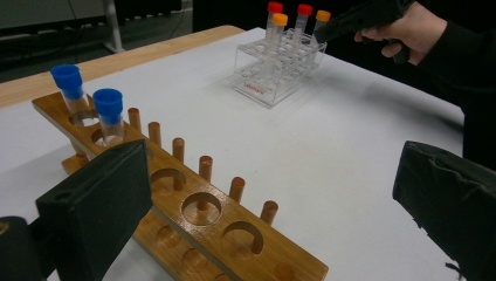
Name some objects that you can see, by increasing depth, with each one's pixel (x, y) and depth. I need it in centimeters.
1. wooden test tube rack: [193, 230]; 13.8 cm
2. blue-capped test tube: [108, 102]; 15.2 cm
3. blue-capped test tube: [68, 77]; 16.5 cm
4. clear plastic tube rack: [262, 75]; 38.3 cm
5. red-capped test tube: [304, 11]; 39.6 cm

